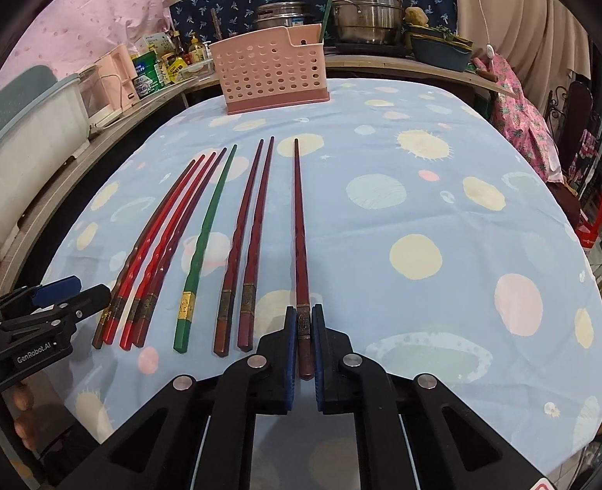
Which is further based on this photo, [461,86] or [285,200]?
[461,86]

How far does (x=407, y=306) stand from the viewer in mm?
122

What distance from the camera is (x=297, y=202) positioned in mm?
186

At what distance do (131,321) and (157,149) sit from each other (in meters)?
0.33

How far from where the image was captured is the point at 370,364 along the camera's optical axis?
67mm

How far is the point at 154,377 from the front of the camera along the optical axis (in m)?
0.11

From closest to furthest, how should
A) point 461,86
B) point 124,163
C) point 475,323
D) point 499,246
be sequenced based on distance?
1. point 475,323
2. point 499,246
3. point 124,163
4. point 461,86

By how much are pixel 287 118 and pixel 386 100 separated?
6.81 inches

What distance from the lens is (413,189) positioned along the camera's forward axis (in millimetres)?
180

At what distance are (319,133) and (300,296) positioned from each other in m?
0.21

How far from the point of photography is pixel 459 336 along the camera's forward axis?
104 mm

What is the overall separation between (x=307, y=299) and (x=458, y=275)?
0.313 feet

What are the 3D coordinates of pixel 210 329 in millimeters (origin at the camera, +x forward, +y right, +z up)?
(130, -54, -50)

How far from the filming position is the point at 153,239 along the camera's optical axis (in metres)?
0.19

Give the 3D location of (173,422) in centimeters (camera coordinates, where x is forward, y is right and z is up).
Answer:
(4.2, -3.3, -4.4)

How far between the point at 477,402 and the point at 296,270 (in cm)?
13.3

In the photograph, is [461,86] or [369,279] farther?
[461,86]

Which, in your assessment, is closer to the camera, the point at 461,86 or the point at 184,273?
the point at 184,273

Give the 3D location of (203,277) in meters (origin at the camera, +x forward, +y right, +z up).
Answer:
(0.155, -0.067, -0.022)

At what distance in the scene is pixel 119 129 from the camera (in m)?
0.34

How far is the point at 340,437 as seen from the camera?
0.08 m

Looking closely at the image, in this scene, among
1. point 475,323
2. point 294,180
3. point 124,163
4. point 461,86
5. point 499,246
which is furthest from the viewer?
point 461,86

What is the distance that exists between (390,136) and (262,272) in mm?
209
